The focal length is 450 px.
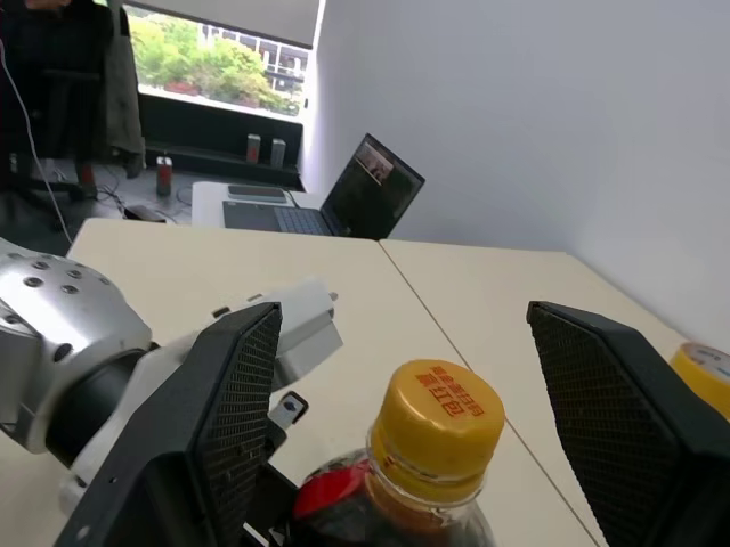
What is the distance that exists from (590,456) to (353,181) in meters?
0.895

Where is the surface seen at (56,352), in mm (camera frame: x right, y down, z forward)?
(-108, 29, 160)

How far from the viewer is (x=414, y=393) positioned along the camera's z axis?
0.357 ft

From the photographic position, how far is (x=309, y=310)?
0.136 m

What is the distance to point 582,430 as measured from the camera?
8.0 centimetres

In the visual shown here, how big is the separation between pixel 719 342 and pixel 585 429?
66.4 cm

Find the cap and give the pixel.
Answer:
(443, 414)

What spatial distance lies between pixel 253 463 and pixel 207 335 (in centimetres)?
2.5

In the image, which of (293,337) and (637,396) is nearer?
(637,396)

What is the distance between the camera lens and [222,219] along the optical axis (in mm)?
893

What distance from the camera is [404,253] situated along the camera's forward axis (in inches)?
24.92

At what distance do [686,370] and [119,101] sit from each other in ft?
4.566

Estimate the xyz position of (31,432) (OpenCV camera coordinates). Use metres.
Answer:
(-0.118, 0.059, 0.161)

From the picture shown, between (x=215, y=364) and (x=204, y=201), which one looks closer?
(x=215, y=364)

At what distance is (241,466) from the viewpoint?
0.075m

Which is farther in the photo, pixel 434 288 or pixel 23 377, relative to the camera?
pixel 434 288

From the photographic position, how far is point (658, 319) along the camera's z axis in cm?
63.9

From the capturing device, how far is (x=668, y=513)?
0.061 metres
